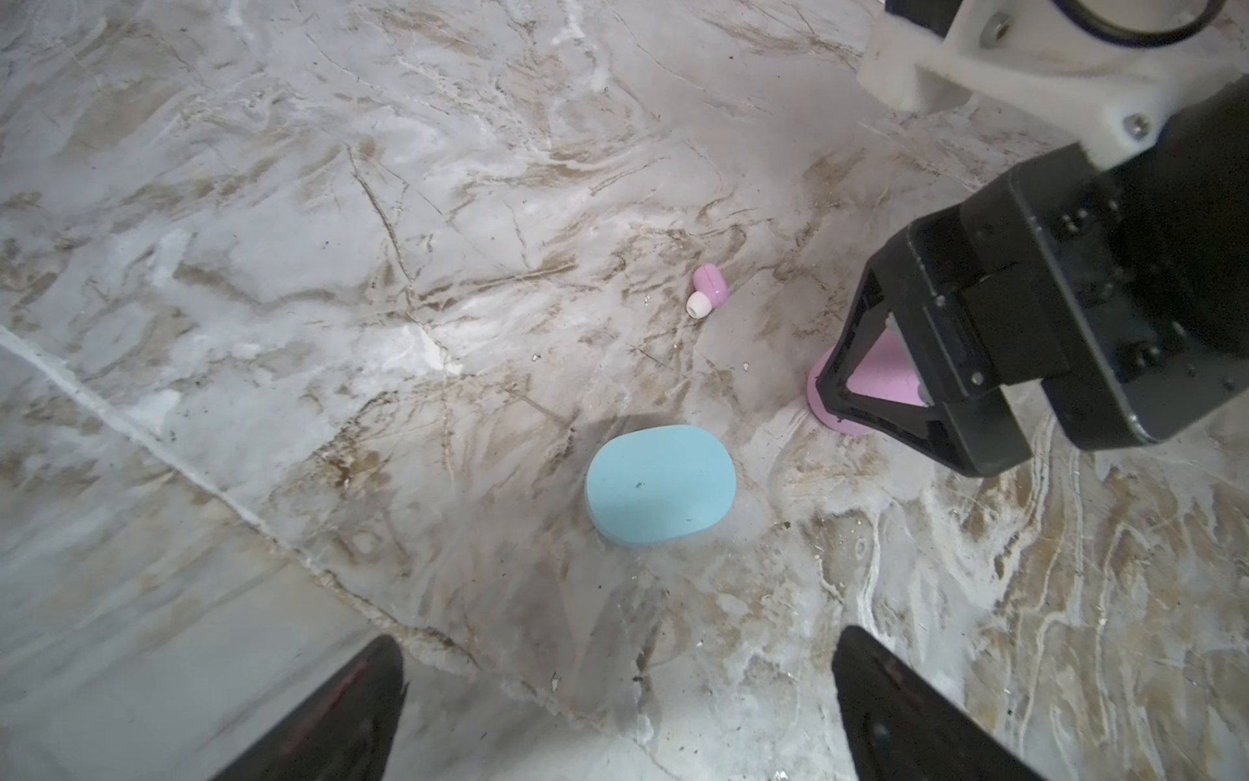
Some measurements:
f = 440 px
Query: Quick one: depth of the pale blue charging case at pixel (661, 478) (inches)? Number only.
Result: 6.5
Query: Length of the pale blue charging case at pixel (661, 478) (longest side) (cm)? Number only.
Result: 5.9
